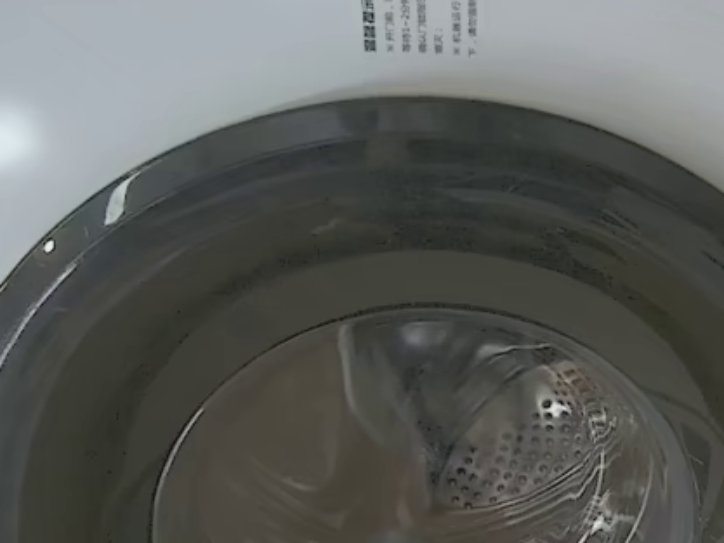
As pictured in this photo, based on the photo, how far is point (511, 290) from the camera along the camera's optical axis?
408 millimetres

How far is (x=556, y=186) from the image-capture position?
14.54 inches

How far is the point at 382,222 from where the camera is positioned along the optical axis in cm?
39.2

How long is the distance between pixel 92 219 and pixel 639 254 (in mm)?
232

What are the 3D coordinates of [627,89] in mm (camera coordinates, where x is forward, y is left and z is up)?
(375, -115, 81)

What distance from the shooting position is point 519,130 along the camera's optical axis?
0.361m

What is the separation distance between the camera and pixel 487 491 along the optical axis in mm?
503

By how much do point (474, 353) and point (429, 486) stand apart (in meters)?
0.094

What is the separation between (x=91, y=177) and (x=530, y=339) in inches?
8.49

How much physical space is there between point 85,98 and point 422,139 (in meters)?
0.138

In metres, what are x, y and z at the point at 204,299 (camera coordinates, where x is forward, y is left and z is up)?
(0.412, 0.068, -0.014)

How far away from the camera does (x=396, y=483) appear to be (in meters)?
0.505

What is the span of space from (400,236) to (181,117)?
0.101 m

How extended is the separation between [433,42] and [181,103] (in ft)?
0.351

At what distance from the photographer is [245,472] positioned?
1.592ft

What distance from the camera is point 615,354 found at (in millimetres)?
418

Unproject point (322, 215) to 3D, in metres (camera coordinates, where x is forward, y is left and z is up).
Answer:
(0.391, 0.015, 0.023)

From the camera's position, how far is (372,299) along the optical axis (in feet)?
1.378
